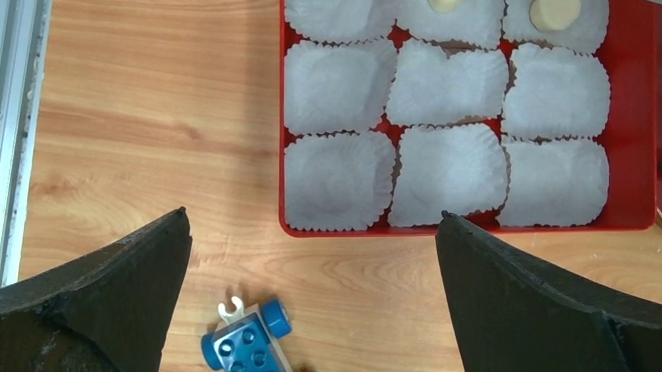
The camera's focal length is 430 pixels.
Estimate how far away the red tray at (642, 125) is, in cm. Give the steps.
Physical span ≈ 25.5 cm
Opposite edges: (282, 81), (655, 81)
Apparent span = 655 − 282 = 373 px
Distance = focal length × physical span / apparent span = 430 × 25.5 / 373 = 29.4 cm
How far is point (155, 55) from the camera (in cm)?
32.0
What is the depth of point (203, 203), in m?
0.322
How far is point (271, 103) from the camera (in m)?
0.325
